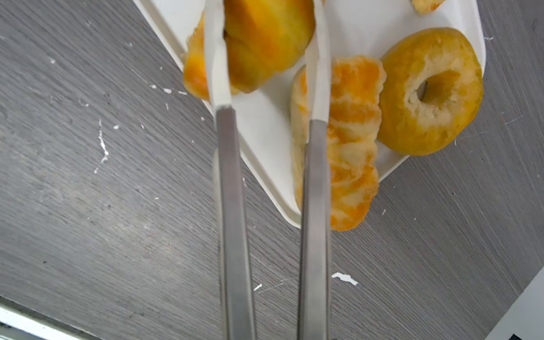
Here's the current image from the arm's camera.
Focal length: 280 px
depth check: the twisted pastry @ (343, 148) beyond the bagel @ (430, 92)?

no

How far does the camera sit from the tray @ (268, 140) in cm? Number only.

21.5

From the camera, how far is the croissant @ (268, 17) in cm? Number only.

14.4

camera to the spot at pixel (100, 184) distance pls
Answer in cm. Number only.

18.7

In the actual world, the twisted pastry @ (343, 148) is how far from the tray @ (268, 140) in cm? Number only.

5.7

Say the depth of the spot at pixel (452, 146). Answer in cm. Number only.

28.0

